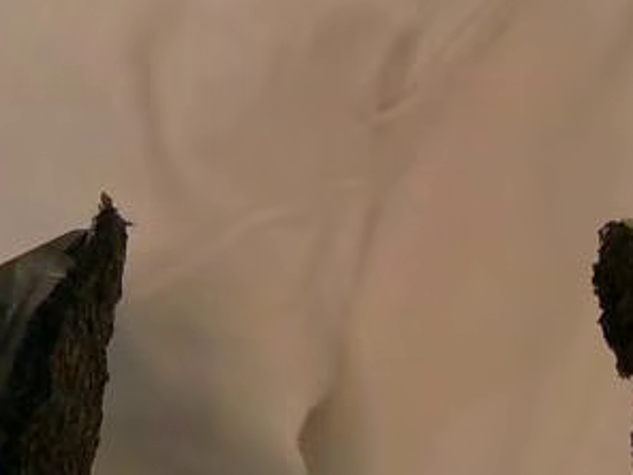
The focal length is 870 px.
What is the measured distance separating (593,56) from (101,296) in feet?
1.023

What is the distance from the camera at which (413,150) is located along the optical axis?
0.348 meters

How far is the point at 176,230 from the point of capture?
220 mm

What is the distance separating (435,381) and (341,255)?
5.6cm

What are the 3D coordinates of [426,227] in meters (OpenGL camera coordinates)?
(0.042, 0.004, -0.338)

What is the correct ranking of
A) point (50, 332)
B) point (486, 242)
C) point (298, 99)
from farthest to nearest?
point (486, 242) > point (298, 99) > point (50, 332)

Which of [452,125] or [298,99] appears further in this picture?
[452,125]

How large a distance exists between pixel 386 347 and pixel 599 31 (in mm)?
173

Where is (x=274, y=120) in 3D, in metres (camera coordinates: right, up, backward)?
(-0.012, 0.034, -0.253)

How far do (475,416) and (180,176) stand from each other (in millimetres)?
150

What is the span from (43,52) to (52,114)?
0.018m

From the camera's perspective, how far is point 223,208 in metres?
0.235

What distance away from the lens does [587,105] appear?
1.189 feet

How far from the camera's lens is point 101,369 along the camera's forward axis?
110 mm

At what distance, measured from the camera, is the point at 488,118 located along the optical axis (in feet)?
1.171

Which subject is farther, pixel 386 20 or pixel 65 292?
pixel 386 20

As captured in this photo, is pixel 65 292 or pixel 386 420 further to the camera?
pixel 386 420

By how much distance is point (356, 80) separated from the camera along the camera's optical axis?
0.970 feet

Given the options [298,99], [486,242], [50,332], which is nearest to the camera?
[50,332]

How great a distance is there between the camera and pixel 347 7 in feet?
0.919

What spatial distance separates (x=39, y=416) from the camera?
8.1cm

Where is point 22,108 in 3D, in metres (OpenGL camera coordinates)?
(-0.071, 0.031, -0.205)

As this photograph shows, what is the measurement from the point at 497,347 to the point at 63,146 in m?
0.183
